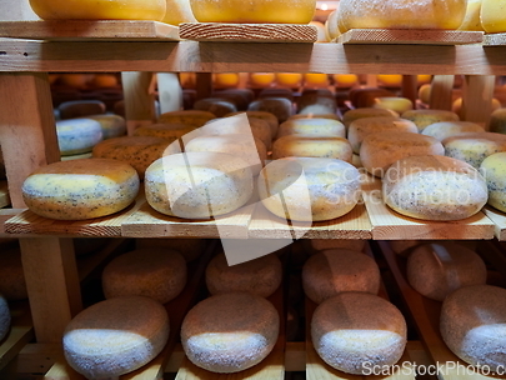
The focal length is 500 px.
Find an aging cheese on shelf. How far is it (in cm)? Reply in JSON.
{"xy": [80, 189], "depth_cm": 107.7}
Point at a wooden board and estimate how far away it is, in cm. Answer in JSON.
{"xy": [410, 36], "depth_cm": 98.6}
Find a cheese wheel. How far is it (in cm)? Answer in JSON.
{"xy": [402, 1], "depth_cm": 97.9}
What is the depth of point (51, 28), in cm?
98.0
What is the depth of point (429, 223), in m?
1.07
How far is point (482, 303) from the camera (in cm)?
123.1
